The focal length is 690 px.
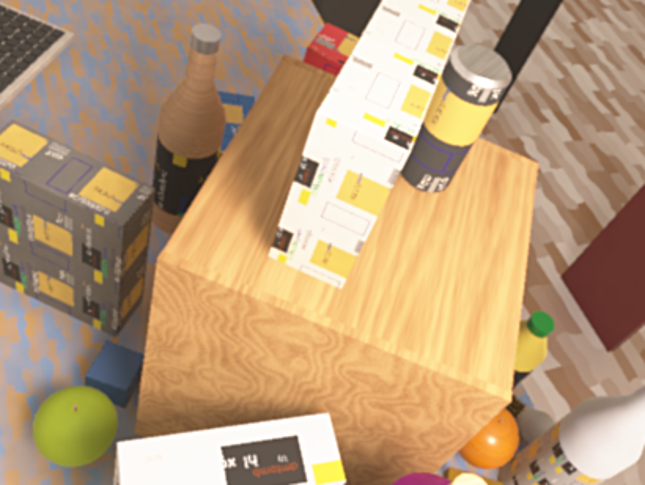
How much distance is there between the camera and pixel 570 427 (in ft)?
2.29

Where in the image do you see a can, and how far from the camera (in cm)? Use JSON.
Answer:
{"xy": [455, 115], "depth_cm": 55.5}

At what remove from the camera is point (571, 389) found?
2.11 m

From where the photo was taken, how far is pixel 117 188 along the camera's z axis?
688 millimetres

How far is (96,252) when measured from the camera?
2.331 feet

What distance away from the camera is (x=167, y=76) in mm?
1122

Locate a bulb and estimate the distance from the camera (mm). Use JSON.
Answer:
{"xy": [529, 419], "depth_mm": 853}

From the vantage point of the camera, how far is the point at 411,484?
0.54 m

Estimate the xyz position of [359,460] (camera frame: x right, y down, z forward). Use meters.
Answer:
(0.036, 0.209, 0.656)

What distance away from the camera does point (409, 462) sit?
2.065 ft

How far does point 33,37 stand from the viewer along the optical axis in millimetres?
1071

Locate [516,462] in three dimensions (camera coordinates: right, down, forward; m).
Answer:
(0.230, 0.259, 0.796)
